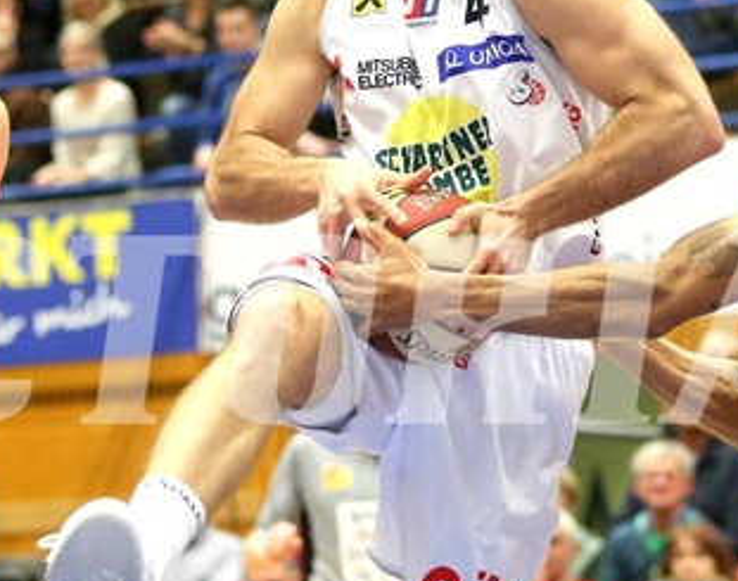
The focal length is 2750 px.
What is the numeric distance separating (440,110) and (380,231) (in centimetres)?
51

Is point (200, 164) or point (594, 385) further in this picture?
point (200, 164)

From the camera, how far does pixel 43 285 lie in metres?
15.8

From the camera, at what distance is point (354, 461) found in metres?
10.6

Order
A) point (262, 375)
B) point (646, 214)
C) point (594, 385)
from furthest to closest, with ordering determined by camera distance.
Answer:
point (646, 214)
point (594, 385)
point (262, 375)

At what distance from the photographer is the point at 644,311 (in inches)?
255

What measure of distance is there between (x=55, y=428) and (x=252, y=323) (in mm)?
9533

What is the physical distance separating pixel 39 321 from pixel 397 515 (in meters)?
9.04

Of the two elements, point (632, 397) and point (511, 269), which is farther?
point (632, 397)

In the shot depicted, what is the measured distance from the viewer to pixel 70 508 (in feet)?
50.5

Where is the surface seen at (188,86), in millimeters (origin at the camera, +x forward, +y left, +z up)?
(17176, 1125, 1273)

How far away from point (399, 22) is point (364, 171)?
46 cm

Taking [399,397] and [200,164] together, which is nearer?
[399,397]

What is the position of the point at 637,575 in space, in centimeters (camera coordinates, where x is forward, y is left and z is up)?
(1220, -119, -126)

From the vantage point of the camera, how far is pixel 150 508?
19.5 feet

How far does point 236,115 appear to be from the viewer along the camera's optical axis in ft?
23.2

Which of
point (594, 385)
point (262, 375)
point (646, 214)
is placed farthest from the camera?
point (646, 214)

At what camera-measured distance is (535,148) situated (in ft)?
22.3

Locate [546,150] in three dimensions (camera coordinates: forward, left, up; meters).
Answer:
(6.82, -0.44, 0.35)

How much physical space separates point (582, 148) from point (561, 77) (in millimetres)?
206

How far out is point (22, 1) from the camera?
1819 centimetres

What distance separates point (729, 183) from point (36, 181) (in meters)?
4.86

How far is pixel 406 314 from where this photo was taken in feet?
21.0
